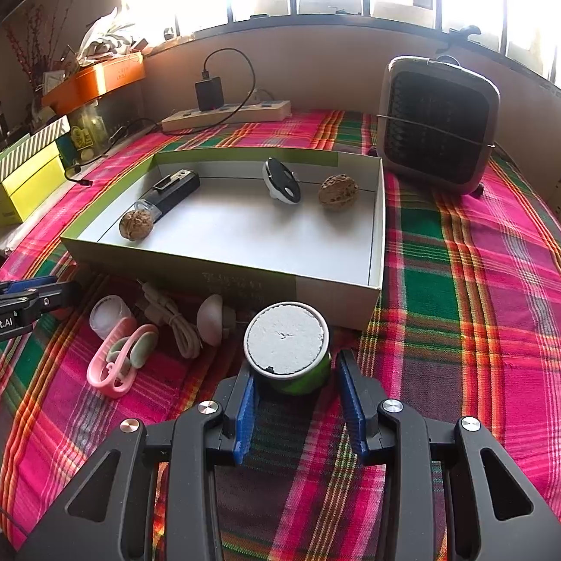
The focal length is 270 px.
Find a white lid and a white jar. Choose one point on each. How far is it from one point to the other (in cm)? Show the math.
White lid: pixel (285, 341), depth ~ 10.3 cm
White jar: pixel (107, 315), depth ~ 12.9 cm
Offset across the image ~ 10.8 cm
Depth offset = 12.9 - 10.3 = 2.6 cm
Total distance = sqrt(offset across the image**2 + depth offset**2) = sqrt(10.8**2 + 2.6**2) = 11.1 cm
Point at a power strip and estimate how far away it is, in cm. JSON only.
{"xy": [221, 112], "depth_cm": 38.7}
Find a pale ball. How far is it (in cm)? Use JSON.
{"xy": [210, 319], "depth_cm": 12.1}
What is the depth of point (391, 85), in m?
0.18
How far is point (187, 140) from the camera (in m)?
0.36
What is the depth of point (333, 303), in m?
0.12
